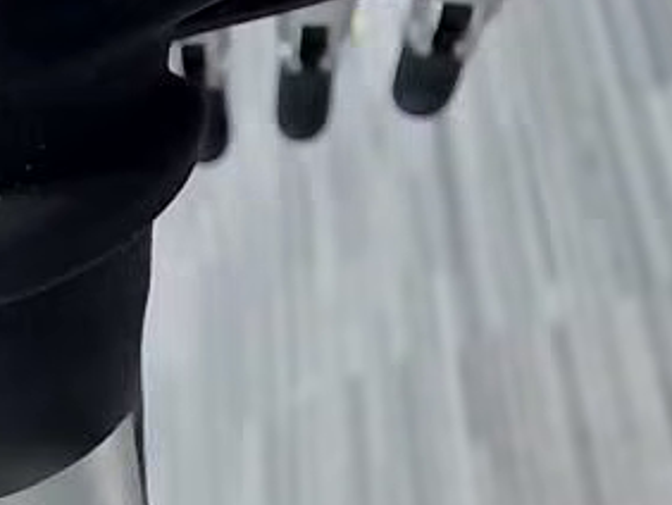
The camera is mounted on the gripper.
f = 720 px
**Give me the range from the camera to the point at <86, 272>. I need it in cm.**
6.2 cm

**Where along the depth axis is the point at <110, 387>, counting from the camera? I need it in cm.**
7.1 cm

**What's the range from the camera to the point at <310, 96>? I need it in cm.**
21.4 cm

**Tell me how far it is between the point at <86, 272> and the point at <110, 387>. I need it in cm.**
1.5 cm

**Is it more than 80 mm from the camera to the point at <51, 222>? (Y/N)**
N

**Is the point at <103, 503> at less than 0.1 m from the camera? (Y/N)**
Y

